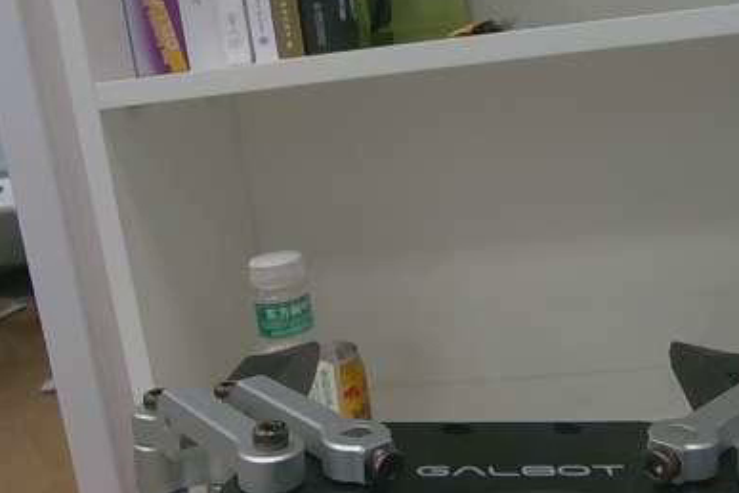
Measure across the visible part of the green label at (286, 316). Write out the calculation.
True size ≈ 4.0 cm
Edge pixels: (256, 322), (311, 313)
Size in the image = √((311 - 256)² + (322 - 313)²) = 56 px
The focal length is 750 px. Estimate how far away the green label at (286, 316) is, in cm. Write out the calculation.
Distance from the camera = focal length × true size / size in the image = 750 × 4.0 / 56 = 53.6 cm
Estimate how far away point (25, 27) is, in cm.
76.4
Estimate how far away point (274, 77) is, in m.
0.499
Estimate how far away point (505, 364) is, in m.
0.775
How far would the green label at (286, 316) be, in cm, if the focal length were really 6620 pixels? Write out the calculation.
Distance from the camera = focal length × true size / size in the image = 6620 × 4.0 / 56 = 472.9 cm
